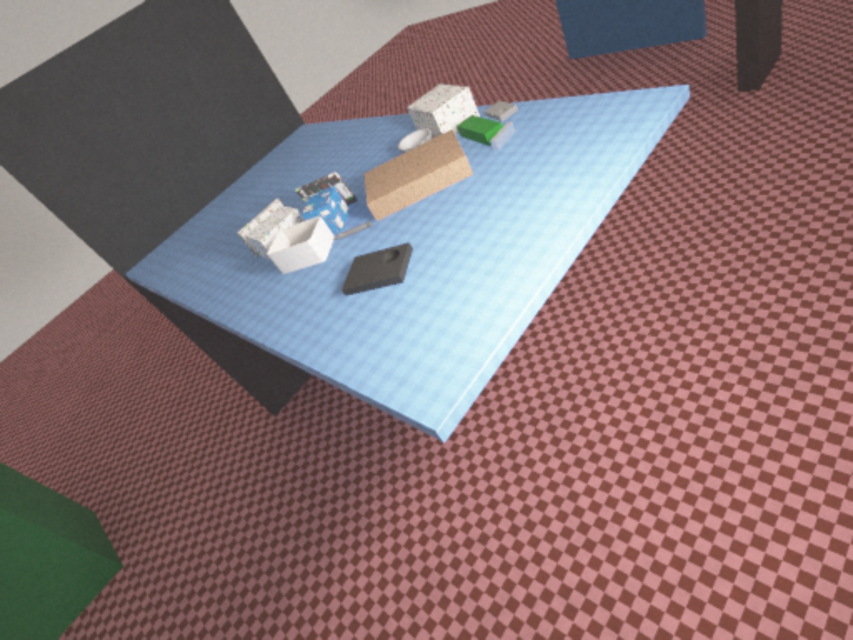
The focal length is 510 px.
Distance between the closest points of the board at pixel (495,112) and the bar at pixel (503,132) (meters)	0.08
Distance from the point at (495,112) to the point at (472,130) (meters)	0.11
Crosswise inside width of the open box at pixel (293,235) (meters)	0.09
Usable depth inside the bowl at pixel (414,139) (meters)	0.03
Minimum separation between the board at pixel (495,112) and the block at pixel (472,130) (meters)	0.04
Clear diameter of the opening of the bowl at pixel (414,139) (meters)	0.09
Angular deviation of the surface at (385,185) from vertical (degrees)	89
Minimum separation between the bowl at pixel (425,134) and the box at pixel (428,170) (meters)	0.05
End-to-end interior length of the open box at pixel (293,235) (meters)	0.12
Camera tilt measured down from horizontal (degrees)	38
